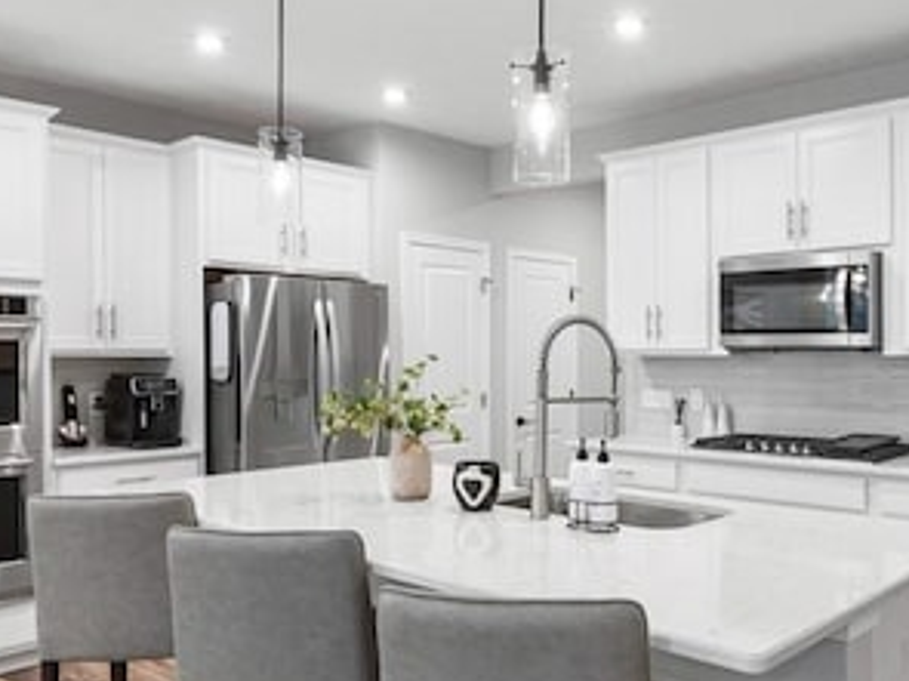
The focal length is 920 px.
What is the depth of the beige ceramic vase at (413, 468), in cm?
266.4
